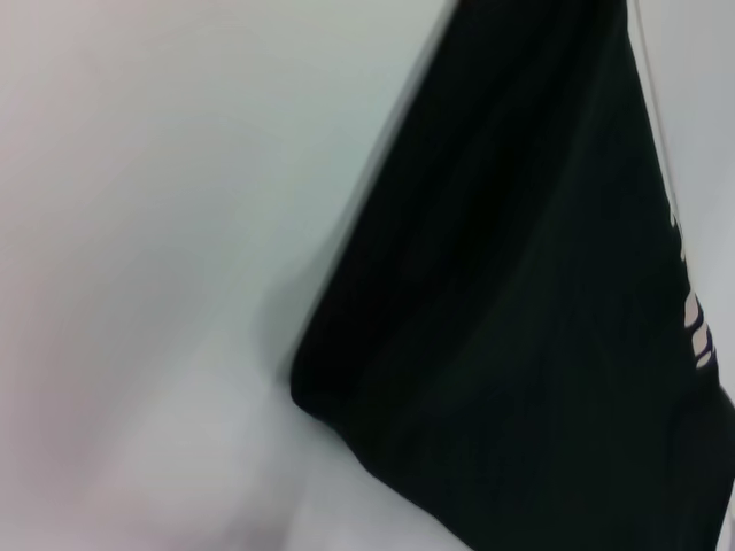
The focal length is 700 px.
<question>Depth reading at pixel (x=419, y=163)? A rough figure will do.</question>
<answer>about 8 in</answer>
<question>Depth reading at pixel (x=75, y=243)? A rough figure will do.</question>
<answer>about 5 in</answer>
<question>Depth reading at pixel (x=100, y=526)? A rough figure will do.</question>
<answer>about 6 in</answer>
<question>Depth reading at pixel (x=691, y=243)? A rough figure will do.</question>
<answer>about 20 in</answer>
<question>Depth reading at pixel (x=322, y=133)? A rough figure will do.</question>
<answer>about 7 in</answer>
